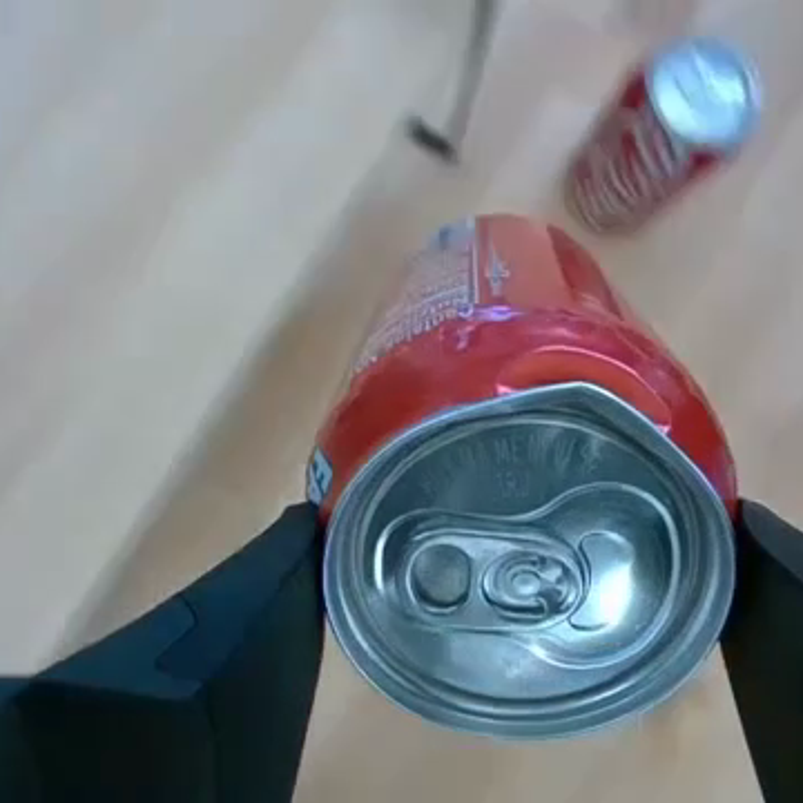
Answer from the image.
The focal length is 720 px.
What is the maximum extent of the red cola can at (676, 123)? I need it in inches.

5.1 inches.

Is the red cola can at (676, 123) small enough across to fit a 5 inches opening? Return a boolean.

True

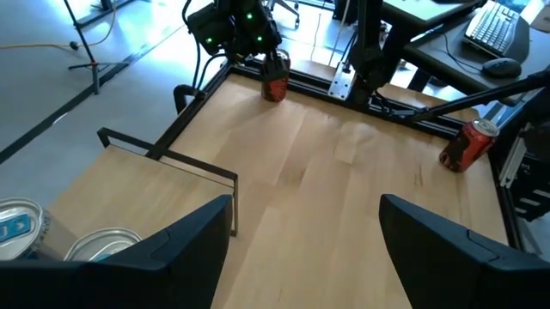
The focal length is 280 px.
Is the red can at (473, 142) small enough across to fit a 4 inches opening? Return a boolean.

True

